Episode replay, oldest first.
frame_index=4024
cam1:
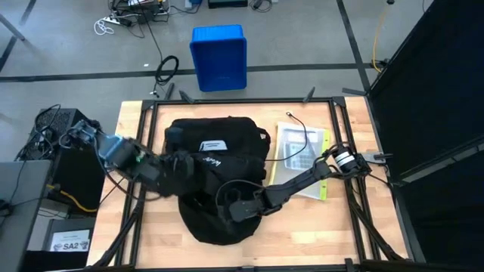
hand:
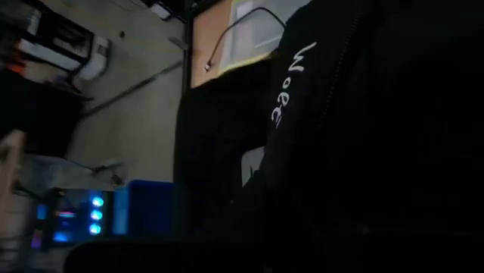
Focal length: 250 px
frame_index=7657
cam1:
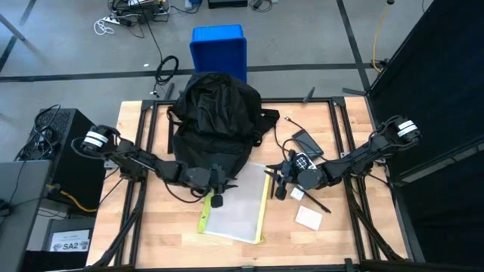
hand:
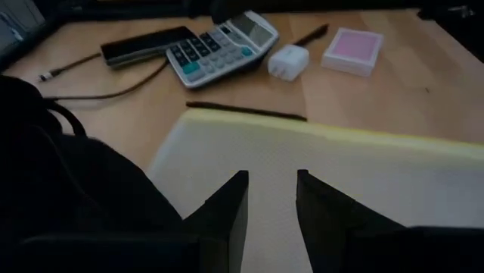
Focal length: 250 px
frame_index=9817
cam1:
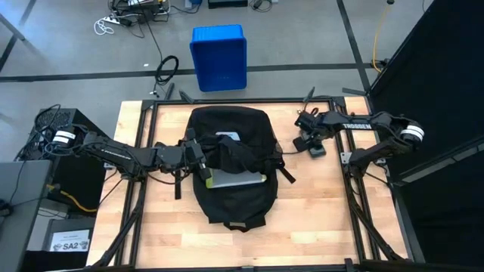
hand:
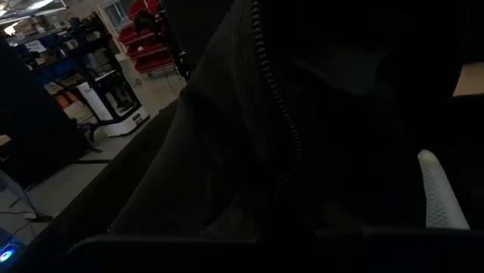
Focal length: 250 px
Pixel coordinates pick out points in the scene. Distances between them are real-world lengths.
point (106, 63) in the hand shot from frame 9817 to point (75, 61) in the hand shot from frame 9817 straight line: 0.39 metres
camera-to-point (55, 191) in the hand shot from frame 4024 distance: 2.01 metres
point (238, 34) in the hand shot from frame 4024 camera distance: 0.63 metres
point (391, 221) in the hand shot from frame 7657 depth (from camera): 0.06 metres
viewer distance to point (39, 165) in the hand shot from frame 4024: 2.31 metres
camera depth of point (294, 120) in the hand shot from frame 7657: 0.28 metres
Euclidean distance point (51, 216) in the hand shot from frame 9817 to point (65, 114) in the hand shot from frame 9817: 1.38 metres
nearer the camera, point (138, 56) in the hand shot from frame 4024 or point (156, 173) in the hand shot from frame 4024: Point (156, 173) in the hand shot from frame 4024
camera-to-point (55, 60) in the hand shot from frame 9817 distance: 3.10 metres
